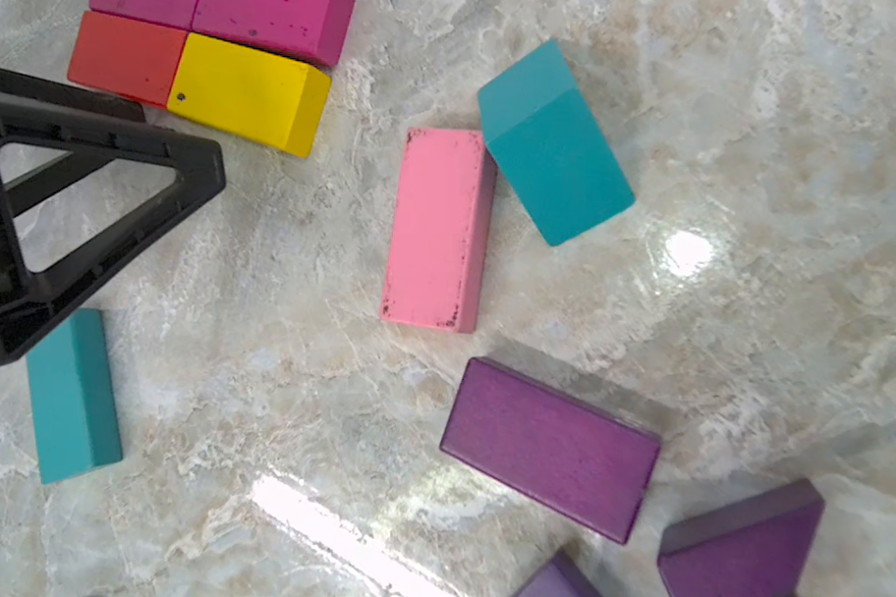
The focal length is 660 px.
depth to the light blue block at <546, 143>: 19.2 centimetres
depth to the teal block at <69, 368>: 26.2 centimetres
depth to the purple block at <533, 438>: 19.3 centimetres
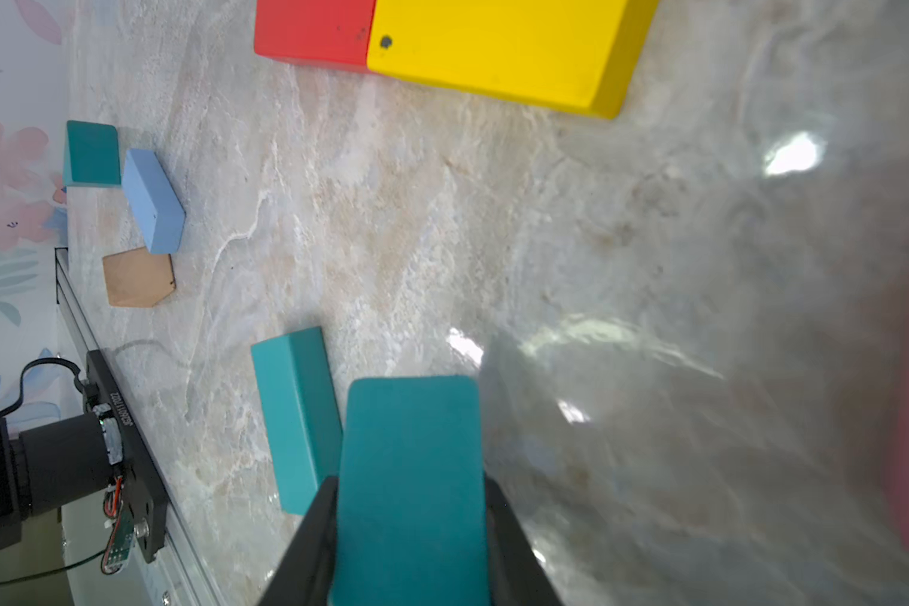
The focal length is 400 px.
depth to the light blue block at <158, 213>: 21.8 centimetres
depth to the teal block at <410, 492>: 8.1 centimetres
